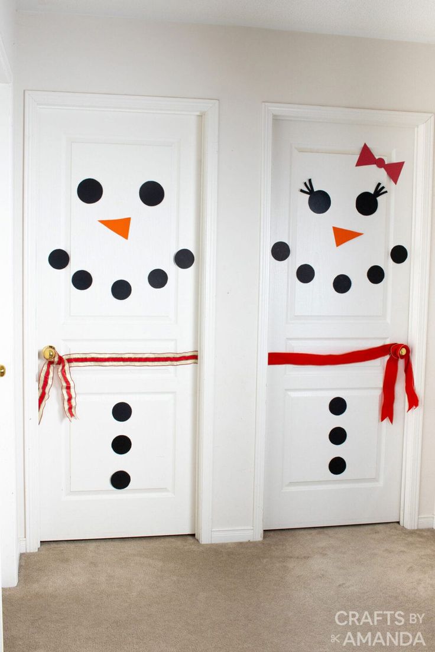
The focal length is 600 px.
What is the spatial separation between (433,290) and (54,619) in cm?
219

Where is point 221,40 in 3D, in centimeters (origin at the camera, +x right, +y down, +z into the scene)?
(2, -126, 263)

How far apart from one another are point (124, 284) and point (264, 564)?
4.53ft

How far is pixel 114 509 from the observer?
9.18ft

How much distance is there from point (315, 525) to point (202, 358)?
40.4 inches

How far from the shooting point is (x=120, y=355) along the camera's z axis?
108 inches

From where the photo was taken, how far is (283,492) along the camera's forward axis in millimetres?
2930

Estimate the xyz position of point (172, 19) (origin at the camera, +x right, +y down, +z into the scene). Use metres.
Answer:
(-0.19, -1.32, 2.57)

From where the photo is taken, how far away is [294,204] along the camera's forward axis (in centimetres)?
284

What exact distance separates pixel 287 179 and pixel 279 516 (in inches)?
64.2

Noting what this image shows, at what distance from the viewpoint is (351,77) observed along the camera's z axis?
9.00 feet

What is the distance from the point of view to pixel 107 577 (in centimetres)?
244

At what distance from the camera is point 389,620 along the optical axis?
2.16 metres

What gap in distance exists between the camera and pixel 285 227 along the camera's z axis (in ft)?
9.34

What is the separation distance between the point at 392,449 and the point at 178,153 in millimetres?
1781

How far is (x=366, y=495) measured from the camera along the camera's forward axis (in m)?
3.00

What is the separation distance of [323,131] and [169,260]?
947 millimetres

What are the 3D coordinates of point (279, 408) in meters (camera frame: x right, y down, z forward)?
(0.30, 0.40, 2.91)
